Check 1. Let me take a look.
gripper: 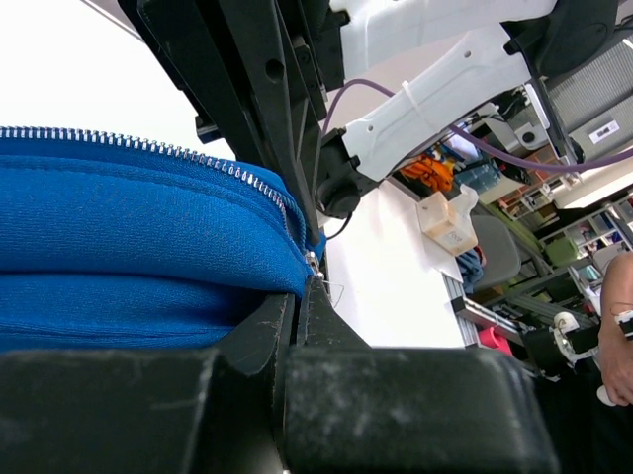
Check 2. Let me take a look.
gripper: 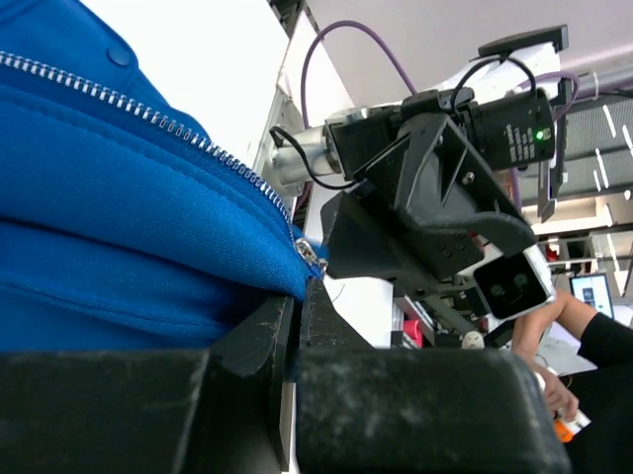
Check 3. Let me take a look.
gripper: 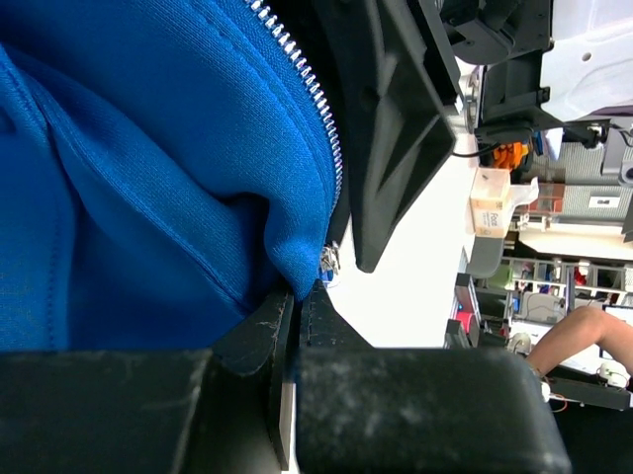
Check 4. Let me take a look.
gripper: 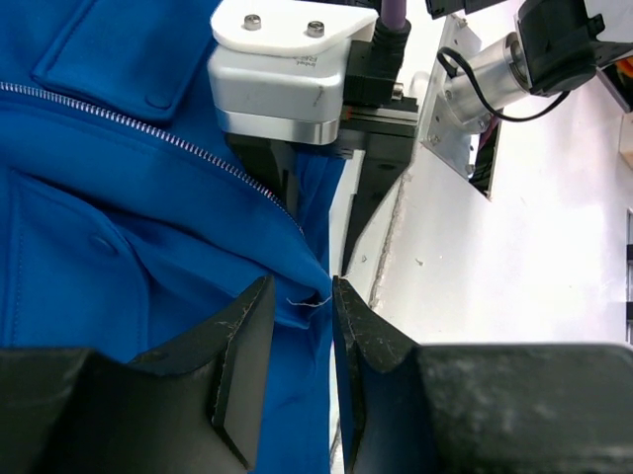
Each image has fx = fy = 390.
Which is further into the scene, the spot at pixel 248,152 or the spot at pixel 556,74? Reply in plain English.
I think the spot at pixel 556,74.
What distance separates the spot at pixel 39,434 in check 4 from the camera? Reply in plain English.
It's about 3.1 cm away.
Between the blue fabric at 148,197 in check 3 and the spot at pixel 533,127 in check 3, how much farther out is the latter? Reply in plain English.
29.6 cm behind.
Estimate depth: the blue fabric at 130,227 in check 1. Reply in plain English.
10.7 cm or so.
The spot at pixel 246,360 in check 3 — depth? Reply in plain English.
The depth is 7.1 cm.
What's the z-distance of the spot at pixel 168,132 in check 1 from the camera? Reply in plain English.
The spot at pixel 168,132 in check 1 sits about 49.9 cm away.
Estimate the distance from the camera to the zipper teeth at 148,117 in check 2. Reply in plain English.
The depth is 10.3 cm.
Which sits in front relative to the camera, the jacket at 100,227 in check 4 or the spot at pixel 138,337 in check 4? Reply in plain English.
The jacket at 100,227 in check 4 is nearer.
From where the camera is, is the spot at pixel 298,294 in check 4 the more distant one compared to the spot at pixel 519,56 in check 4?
No
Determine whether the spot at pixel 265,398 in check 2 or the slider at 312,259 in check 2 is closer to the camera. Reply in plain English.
I'd say the spot at pixel 265,398 in check 2.
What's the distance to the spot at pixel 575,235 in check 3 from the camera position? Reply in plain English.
Estimated at 538.3 cm.
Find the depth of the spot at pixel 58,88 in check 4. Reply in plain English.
Looks like 20.4 cm.
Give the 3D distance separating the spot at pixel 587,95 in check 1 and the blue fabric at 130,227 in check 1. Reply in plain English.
I'd say 549.3 cm.
